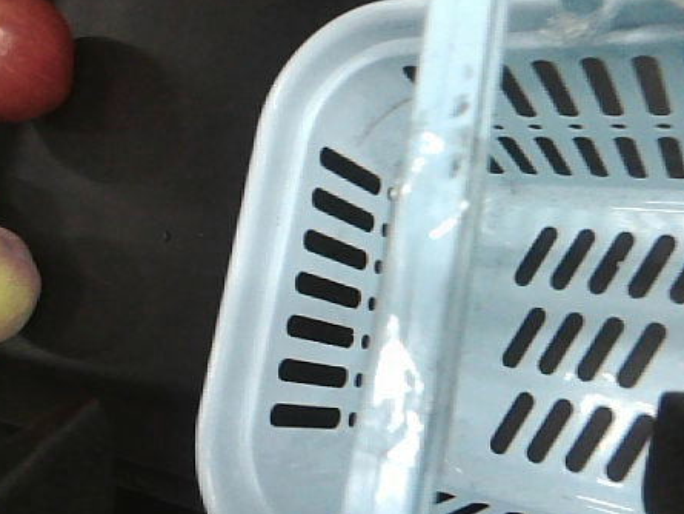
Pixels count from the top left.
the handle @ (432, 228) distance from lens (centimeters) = 12.3
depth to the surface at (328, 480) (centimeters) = 28.4
